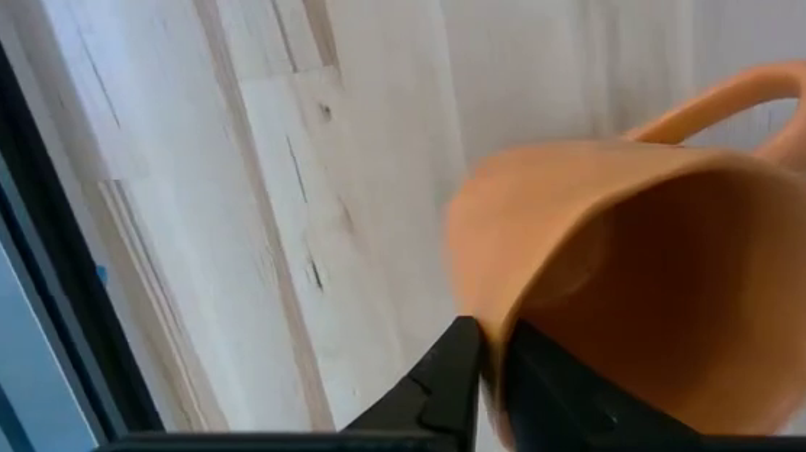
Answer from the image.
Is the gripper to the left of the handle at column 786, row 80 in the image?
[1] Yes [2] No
[1]

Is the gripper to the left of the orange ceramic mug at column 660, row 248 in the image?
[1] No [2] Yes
[2]

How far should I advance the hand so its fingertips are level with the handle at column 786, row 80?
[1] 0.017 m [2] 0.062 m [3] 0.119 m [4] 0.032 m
[2]

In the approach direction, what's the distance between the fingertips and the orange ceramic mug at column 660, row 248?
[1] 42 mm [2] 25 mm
[1]

